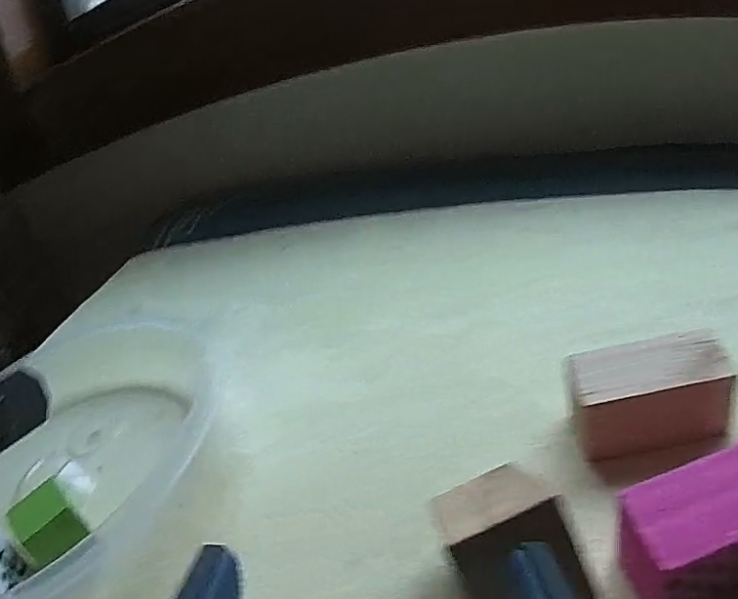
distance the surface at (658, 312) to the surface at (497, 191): 8.1 inches
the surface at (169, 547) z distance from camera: 8.5 inches
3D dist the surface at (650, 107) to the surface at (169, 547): 19.6 inches
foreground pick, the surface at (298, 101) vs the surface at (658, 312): The surface at (658, 312)
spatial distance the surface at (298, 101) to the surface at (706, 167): 14.6 inches
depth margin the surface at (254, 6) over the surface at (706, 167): 3.8 inches
